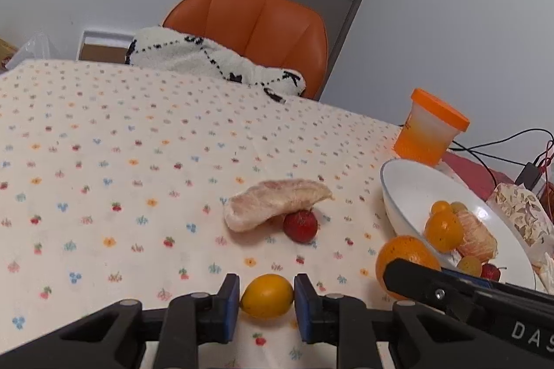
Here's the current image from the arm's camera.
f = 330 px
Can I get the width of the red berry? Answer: Something like 2.5 cm.
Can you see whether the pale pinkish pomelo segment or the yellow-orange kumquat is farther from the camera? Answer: Looks like the pale pinkish pomelo segment.
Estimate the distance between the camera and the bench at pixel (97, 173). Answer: It's roughly 21.4 cm from the lens.
